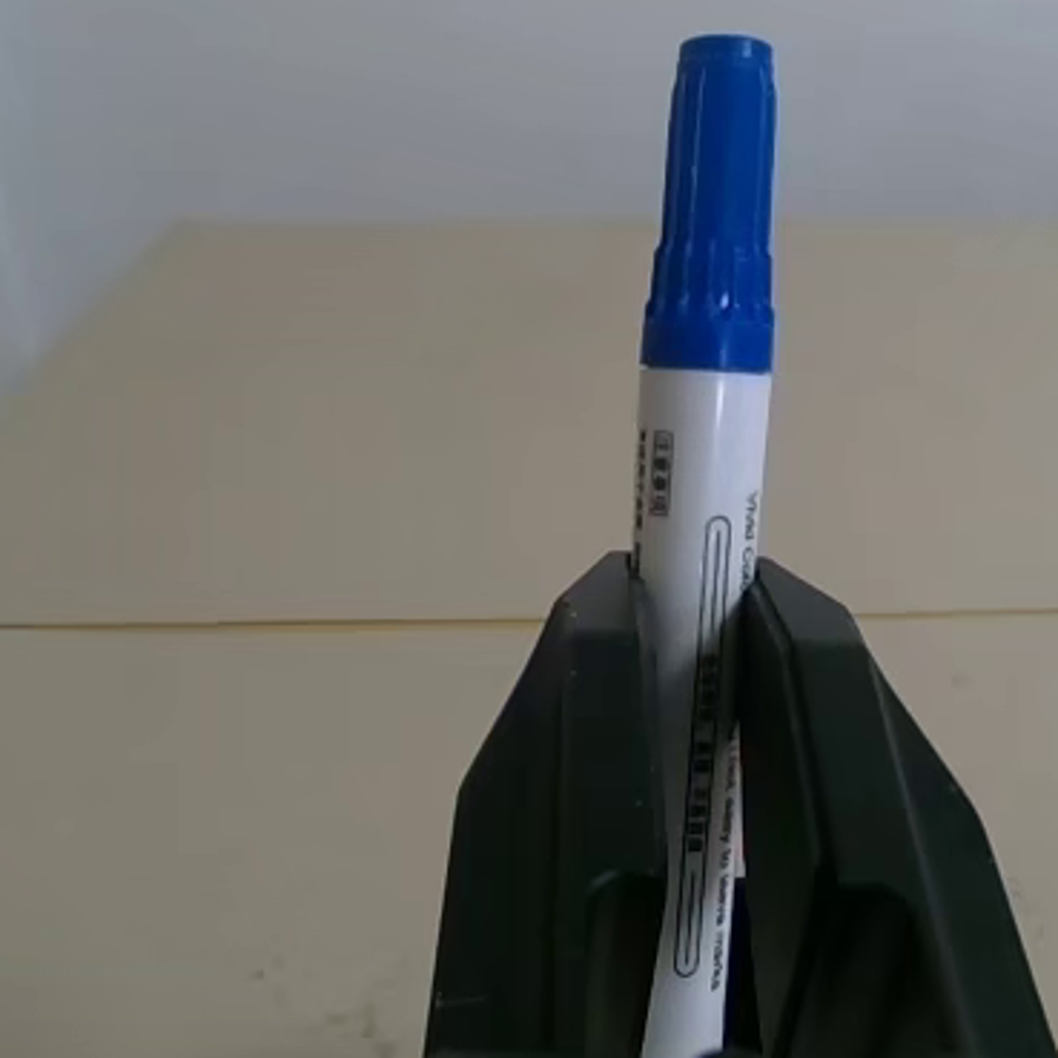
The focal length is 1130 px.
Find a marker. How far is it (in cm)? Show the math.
Position in the image: (709, 325)
Edges: (634, 549), (755, 556)
Size in pixels = √((755 − 634)² + (556 − 549)²) = 121 px
Real size ≈ 1.2 cm
Depth = focal length × real size / size in pixels = 1130 × 1.2 / 121 = 11.2 cm
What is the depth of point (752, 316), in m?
0.112
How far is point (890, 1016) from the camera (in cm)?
8.1
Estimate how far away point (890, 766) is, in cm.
9.2
